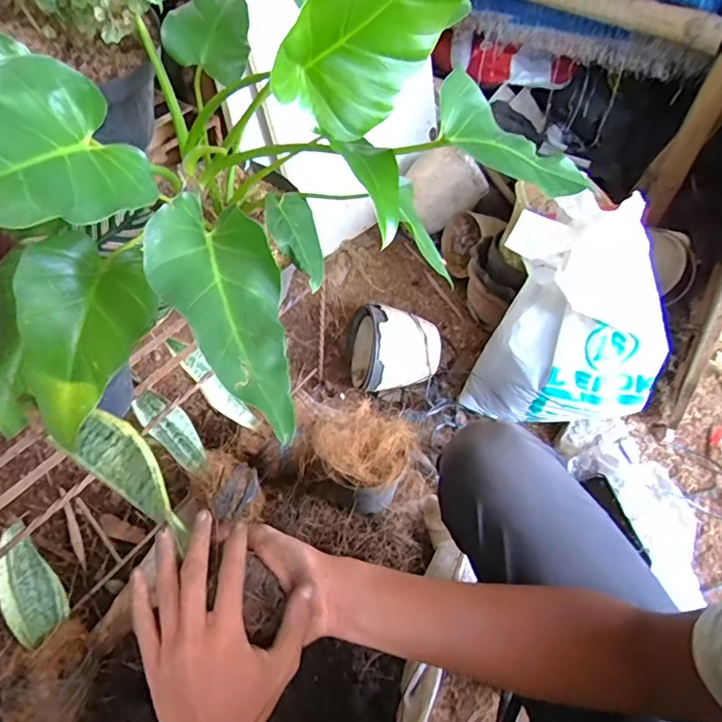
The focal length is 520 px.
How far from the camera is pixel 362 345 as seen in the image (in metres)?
1.175

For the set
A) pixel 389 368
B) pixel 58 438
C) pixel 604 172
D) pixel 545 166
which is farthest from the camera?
pixel 604 172

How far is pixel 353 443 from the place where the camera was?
0.858 metres

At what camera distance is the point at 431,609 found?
16.08 inches

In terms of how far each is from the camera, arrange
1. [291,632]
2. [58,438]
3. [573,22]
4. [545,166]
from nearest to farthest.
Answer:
[291,632] < [58,438] < [545,166] < [573,22]

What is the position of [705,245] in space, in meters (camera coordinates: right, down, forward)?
(0.920, -0.307, 1.397)

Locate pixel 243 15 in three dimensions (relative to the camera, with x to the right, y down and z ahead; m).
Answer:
(-0.139, -0.411, 0.622)

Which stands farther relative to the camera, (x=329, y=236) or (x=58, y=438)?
(x=329, y=236)

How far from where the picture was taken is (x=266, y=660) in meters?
0.374

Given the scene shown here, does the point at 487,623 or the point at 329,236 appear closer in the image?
the point at 487,623

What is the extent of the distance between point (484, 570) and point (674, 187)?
4.006 feet

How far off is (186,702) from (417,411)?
0.723 metres

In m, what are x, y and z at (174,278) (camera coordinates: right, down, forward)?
(-0.139, -0.061, 0.388)

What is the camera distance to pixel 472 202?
4.160 ft

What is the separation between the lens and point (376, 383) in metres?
1.025

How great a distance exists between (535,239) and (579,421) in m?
0.367

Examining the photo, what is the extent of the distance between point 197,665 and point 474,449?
0.942 feet

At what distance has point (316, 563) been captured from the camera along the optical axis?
1.378ft

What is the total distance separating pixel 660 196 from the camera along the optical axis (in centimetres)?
131.0

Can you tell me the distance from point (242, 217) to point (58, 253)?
0.536 feet

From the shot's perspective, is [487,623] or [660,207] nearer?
[487,623]

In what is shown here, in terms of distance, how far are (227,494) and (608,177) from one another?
1.305 metres

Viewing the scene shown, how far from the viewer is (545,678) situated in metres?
0.386
